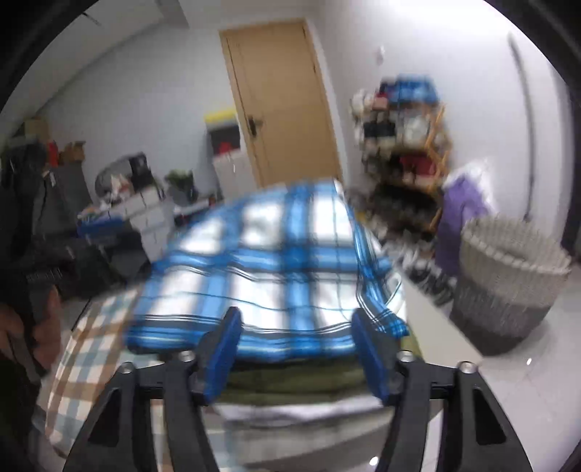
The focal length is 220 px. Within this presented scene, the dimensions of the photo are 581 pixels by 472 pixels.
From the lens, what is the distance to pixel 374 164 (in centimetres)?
133.9

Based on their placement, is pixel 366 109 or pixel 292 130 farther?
pixel 292 130

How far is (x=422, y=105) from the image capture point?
799mm

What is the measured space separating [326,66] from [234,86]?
942 mm

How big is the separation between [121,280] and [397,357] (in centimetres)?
240.4

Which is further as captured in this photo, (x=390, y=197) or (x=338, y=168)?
(x=338, y=168)

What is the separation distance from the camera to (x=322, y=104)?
1.942m

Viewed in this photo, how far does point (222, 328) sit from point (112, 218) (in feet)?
6.822

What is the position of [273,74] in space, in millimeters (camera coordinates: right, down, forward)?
(-237, -1697, 1693)

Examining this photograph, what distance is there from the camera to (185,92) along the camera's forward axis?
4.993 feet

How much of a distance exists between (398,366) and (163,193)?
7.062 ft

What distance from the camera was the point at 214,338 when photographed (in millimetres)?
86

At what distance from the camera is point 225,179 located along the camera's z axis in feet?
5.197

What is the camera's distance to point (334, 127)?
203.8 cm

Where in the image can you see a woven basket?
(508,283)

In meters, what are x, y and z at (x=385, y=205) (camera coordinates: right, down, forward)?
(0.581, -0.286, 1.389)

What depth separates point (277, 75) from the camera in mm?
1705

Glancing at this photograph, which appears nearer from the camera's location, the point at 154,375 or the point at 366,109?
the point at 154,375
